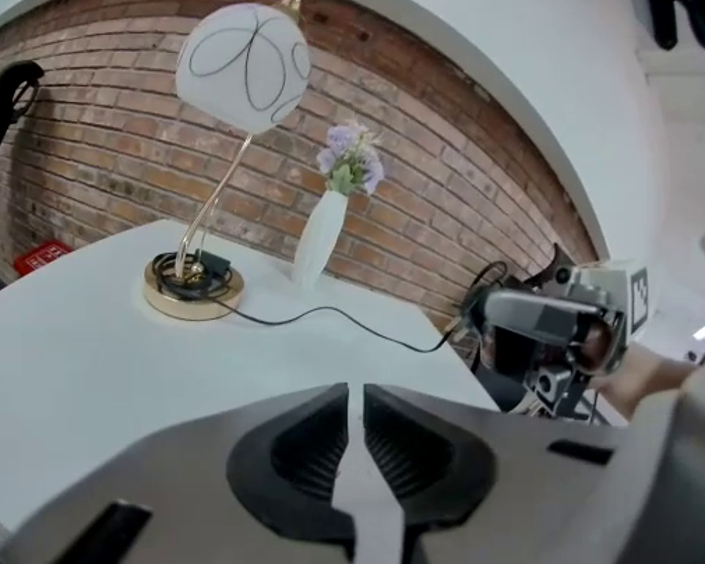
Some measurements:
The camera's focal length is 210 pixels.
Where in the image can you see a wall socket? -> I can't find the wall socket in this picture.
What's the depth of the white vase in this frame (centimetres)? -> 42.6 cm
